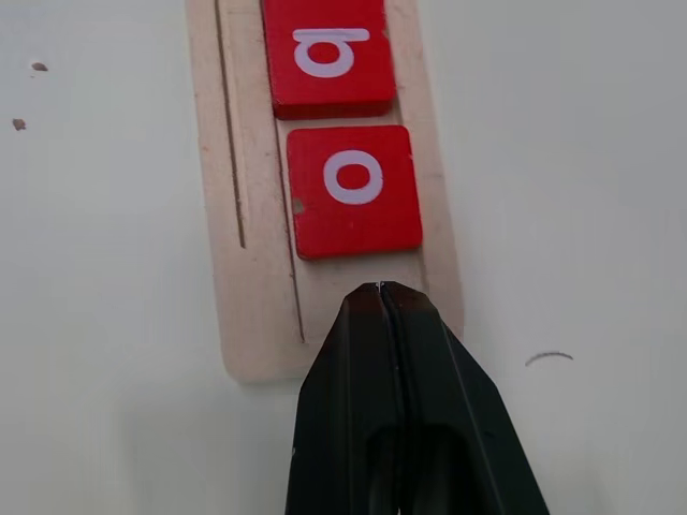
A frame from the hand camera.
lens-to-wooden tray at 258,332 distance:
11 cm.
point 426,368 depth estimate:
6 cm.
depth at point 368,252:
11 cm.
